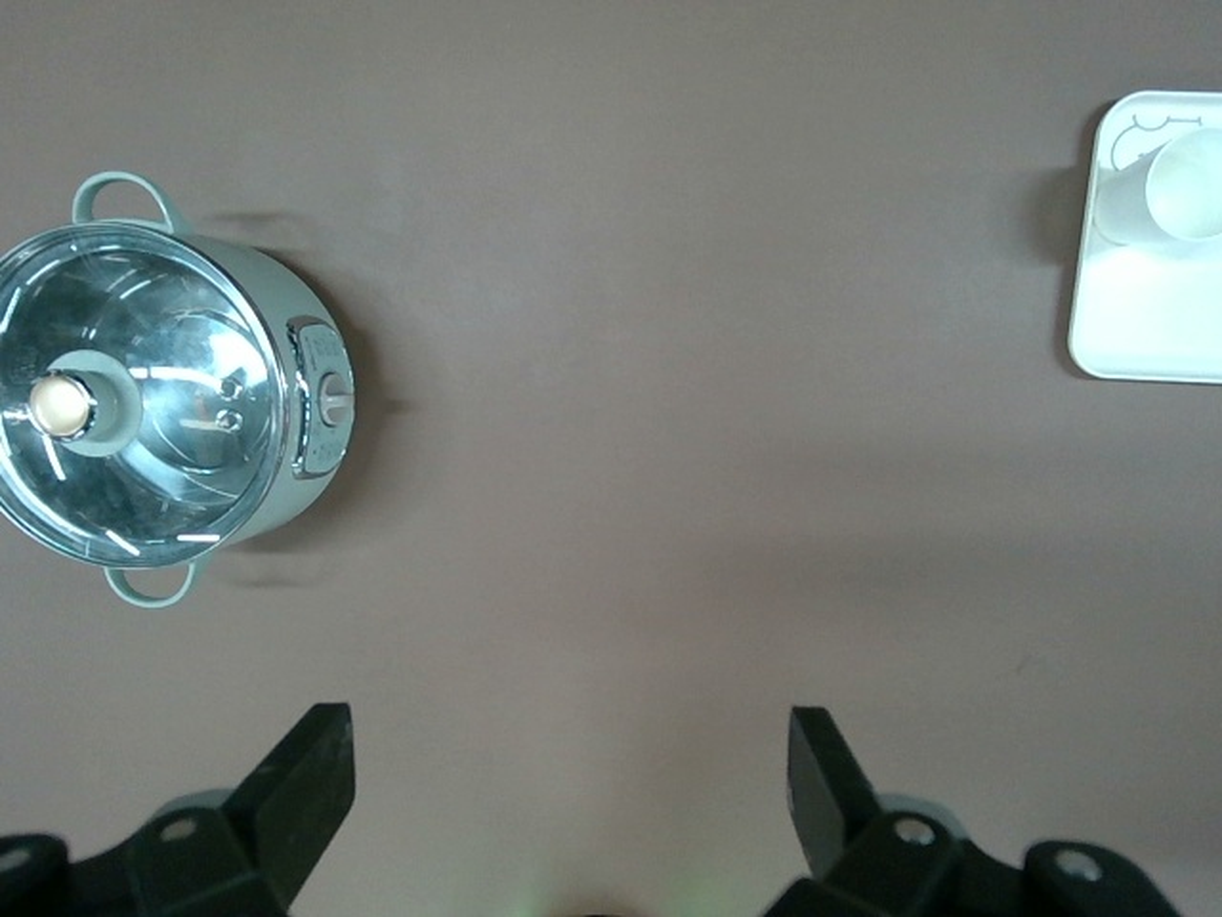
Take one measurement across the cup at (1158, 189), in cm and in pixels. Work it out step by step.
True size ≈ 6.9 cm
Endpoints: (1158, 148), (1158, 243)
Size in pixels = 243 - 148 = 95 px
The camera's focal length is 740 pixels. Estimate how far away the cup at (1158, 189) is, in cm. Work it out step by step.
Depth = focal length * true size / size in pixels = 740 * 6.9 / 95 = 53.7 cm
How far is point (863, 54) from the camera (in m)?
0.58
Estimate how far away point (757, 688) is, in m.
0.66
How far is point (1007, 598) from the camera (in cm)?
64.2
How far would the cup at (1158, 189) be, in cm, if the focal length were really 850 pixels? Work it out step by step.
Depth = focal length * true size / size in pixels = 850 * 6.9 / 95 = 61.7 cm
